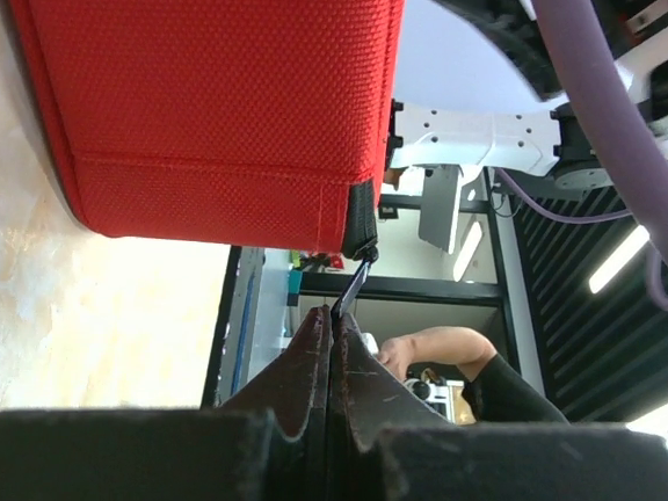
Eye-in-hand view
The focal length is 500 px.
How much distance separates the camera from the spot at pixel [437, 23]?
It's roughly 820 mm from the lens.
Identify whichever of the spot at pixel [151, 132] and the spot at pixel [442, 146] lies farther from the camera.
The spot at pixel [442, 146] is more distant.
Find out if the spot at pixel [153, 22] is farther than 55 mm from the camera
Answer yes or no.
Yes.
